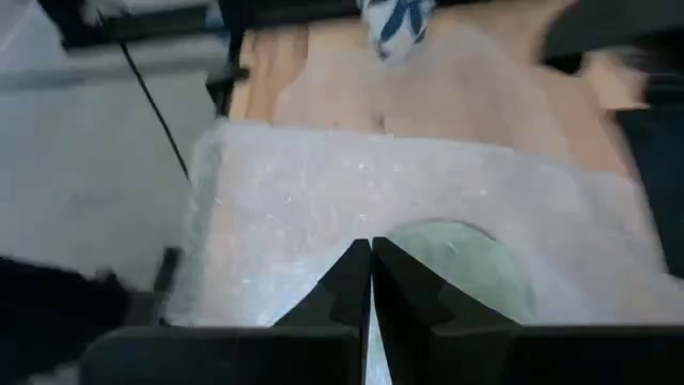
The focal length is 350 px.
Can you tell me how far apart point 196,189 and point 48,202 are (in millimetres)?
1463

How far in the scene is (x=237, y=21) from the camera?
1.681 ft

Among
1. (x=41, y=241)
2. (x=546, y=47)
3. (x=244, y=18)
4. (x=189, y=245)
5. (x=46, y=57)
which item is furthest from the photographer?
(x=46, y=57)

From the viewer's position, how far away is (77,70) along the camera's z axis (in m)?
1.894

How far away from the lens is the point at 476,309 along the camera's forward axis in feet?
0.204

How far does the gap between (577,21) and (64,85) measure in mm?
2371

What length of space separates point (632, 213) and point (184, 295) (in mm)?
397

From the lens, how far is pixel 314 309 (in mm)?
61

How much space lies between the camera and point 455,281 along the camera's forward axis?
0.652 ft

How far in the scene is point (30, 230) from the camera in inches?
52.77

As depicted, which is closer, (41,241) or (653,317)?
(653,317)

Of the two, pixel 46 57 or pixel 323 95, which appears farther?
pixel 46 57

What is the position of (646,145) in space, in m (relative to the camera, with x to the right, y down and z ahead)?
(0.139, -0.021, 0.155)

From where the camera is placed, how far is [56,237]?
130.9cm

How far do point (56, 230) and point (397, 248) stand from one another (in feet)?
5.453

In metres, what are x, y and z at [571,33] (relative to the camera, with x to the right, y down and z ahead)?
(0.082, -0.056, 0.121)

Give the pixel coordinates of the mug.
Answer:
(398,21)

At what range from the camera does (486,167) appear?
1.135 ft
